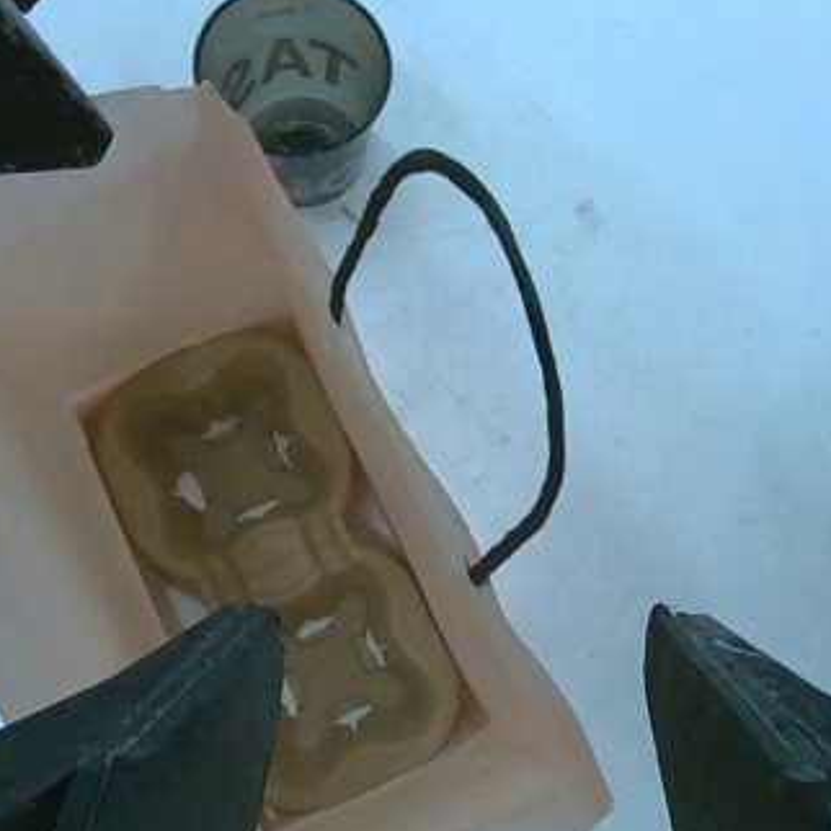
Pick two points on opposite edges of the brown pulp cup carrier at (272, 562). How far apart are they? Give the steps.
Actual size ≈ 21.4 cm
Opposite edges: (173, 355), (379, 783)
Size in the image = √((379 − 173)² + (783 − 355)²) = 475 px
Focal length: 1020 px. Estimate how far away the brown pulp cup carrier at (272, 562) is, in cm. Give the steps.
Depth = focal length × actual size ÷ size in the image = 1020 × 21.4 ÷ 475 = 46.0 cm
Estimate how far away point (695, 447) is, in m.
0.538
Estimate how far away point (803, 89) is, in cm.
58.7
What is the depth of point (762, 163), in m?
0.575
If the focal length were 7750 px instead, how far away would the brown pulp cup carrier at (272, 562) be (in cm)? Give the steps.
Depth = focal length × actual size ÷ size in the image = 7750 × 21.4 ÷ 475 = 349.2 cm
